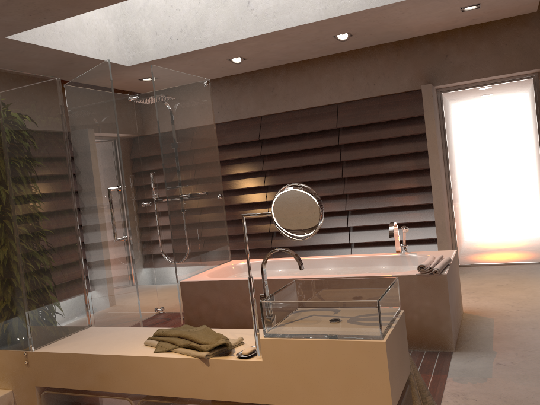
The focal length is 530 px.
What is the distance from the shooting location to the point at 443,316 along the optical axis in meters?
3.35

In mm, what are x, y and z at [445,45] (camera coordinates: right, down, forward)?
(1845, -1646, 5523)

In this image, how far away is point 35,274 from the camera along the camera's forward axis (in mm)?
2263

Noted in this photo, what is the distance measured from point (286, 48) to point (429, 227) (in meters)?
2.45

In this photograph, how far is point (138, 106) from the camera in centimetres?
521

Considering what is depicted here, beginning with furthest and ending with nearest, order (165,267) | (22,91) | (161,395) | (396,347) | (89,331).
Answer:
(165,267)
(89,331)
(22,91)
(161,395)
(396,347)

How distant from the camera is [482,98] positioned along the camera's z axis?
5.68 m

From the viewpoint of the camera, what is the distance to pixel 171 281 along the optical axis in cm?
523

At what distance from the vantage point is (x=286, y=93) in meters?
6.27

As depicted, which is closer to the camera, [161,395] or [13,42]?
[161,395]

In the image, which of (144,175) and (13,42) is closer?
(13,42)

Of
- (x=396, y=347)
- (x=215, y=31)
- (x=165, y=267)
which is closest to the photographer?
(x=396, y=347)

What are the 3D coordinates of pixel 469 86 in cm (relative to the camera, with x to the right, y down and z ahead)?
(216, -126, 570)

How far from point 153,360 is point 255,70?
195 inches

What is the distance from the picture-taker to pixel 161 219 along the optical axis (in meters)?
5.21

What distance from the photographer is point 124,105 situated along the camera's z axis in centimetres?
510

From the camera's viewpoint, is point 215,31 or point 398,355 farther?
point 215,31

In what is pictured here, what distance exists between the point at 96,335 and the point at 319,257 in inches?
98.0

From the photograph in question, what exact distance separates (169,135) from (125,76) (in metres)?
1.86

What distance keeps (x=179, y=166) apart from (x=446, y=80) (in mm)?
3061

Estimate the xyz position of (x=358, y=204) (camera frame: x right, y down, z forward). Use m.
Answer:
(1.01, 0.02, 5.99)

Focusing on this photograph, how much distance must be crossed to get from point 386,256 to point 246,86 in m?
3.13

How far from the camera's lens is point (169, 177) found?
414 centimetres
